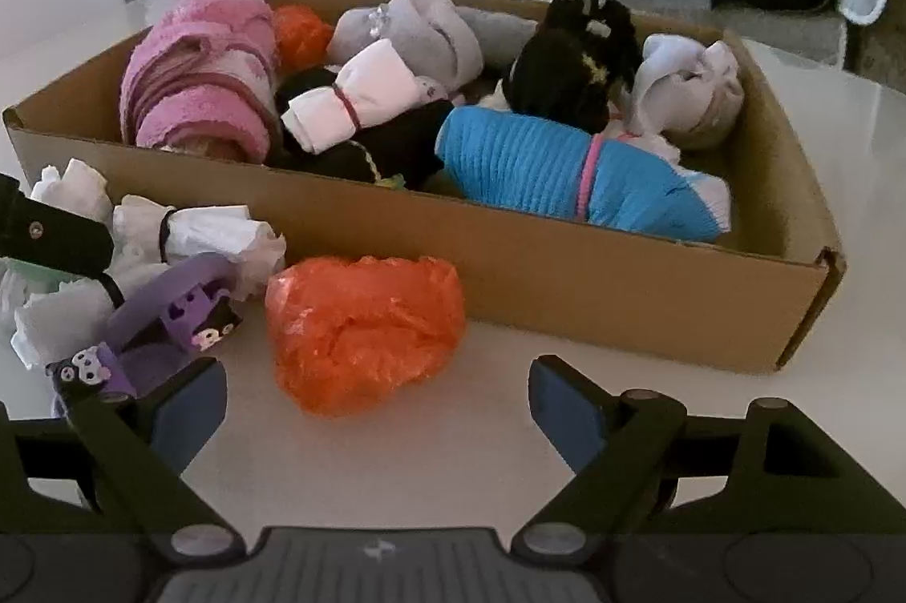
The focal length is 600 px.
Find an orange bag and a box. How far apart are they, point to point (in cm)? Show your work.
Orange bag: at (357, 331), depth ≈ 14.3 cm
Box: at (736, 305), depth ≈ 14.5 cm
Gap in the image plane ≈ 10.5 cm
Depth gap = 14.5 - 14.3 = 0.2 cm
Total distance = sqrt(gap in the image plane^2 + depth gap^2) = sqrt(10.5^2 + 0.2^2) = 10.5 cm
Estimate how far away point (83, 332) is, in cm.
16.3
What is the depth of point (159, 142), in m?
0.20
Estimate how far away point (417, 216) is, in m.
0.17
